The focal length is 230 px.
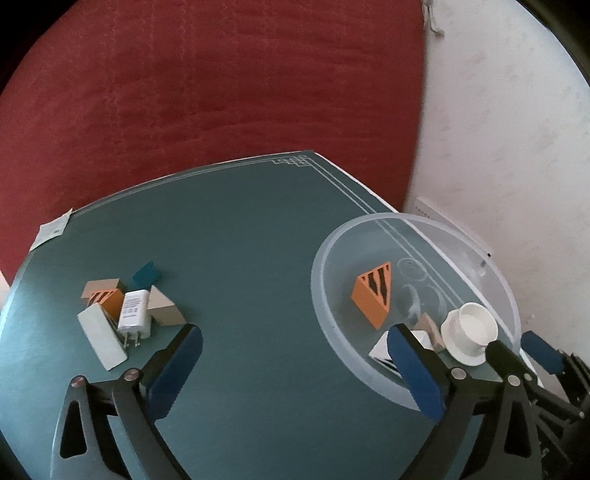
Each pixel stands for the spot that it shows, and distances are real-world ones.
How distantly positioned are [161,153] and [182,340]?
53.5cm

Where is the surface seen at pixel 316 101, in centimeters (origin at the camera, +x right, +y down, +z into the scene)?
(5.8, -42.1, 51.2)

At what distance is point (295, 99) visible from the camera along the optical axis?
0.492m

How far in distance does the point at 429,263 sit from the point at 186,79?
59.5 centimetres

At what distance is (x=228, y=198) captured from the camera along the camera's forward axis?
0.359m

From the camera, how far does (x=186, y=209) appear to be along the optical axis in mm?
335

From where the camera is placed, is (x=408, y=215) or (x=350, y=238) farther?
(x=408, y=215)

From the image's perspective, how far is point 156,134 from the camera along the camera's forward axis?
409mm

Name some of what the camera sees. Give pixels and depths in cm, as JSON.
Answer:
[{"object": "white charger", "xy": [135, 312], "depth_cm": 17.0}]

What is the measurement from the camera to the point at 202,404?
0.144 metres

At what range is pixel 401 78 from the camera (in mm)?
526

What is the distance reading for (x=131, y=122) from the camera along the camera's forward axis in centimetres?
35.7

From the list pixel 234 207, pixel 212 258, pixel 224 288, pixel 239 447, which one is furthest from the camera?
pixel 234 207

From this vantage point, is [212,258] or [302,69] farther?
[302,69]

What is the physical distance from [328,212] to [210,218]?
0.174m

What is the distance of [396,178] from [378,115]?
290mm

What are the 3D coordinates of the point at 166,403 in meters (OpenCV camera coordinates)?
(-0.048, 0.055, 0.063)

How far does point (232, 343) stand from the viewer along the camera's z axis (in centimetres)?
18.5
